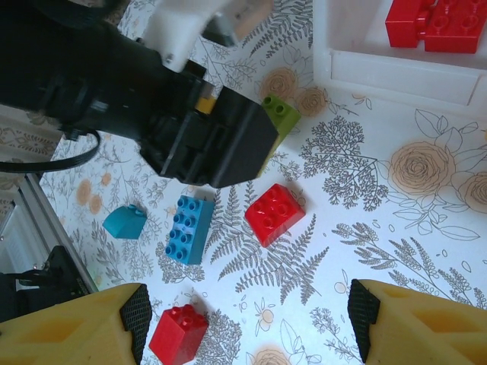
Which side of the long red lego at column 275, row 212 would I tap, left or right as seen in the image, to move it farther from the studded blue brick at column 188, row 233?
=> left
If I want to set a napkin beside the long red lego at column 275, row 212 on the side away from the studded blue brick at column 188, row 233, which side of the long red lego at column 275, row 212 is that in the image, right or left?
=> right
